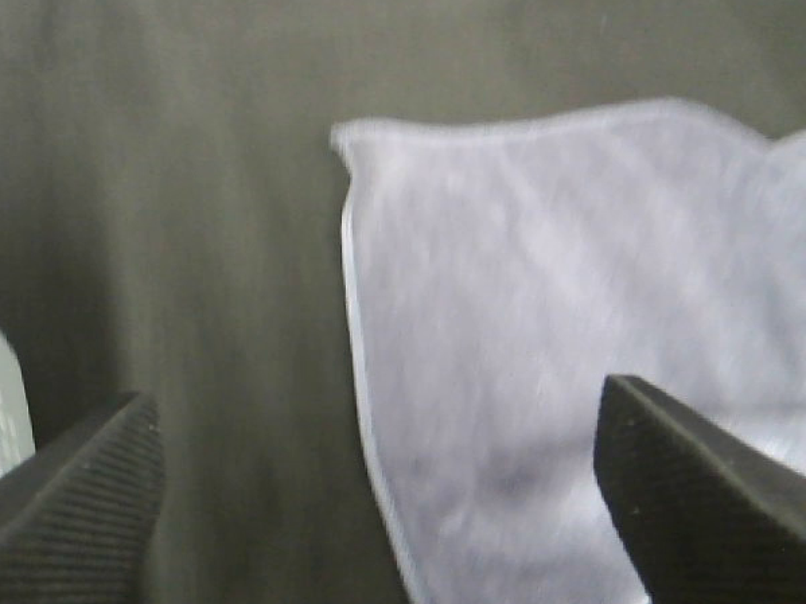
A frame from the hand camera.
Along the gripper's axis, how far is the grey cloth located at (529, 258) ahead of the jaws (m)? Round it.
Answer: 0.22 metres.
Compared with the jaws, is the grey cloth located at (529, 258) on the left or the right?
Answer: Right.
